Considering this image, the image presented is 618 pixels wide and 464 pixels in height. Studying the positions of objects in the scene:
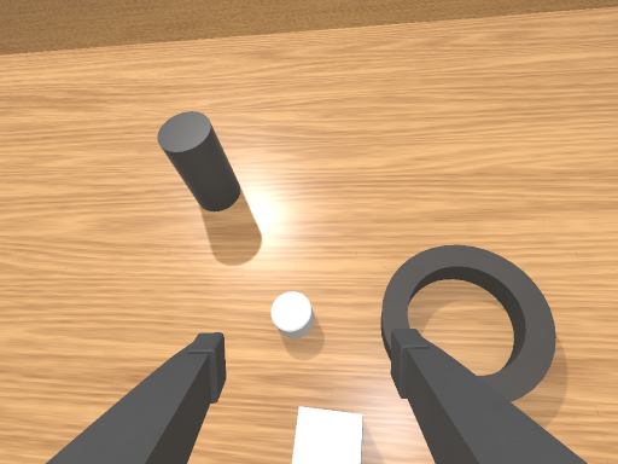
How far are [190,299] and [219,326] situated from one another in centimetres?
3.7

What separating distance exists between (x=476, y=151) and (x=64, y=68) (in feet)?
1.743

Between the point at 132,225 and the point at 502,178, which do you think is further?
the point at 132,225

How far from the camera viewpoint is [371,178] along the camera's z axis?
1.176 feet

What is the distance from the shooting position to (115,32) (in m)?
1.930

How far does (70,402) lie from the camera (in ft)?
0.951

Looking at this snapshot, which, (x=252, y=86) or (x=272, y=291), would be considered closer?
(x=272, y=291)

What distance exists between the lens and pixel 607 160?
335mm

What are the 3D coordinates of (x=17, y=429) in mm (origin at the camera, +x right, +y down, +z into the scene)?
(-217, 147, 285)

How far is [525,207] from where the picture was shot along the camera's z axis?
32.3 cm

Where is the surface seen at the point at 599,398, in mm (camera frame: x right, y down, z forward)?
(188, 107, 247)

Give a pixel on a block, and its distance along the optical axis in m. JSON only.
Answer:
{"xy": [327, 438], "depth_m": 0.222}

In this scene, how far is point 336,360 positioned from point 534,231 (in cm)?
19.1

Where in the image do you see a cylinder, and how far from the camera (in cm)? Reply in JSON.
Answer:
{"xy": [292, 314], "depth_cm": 27.9}

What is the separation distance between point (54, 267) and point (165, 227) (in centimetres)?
10.7

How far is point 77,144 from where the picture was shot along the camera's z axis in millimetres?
436

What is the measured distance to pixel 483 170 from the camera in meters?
0.346

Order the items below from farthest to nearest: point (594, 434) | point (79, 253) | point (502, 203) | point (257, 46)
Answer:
1. point (257, 46)
2. point (79, 253)
3. point (502, 203)
4. point (594, 434)

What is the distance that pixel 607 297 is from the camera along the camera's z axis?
0.278 meters
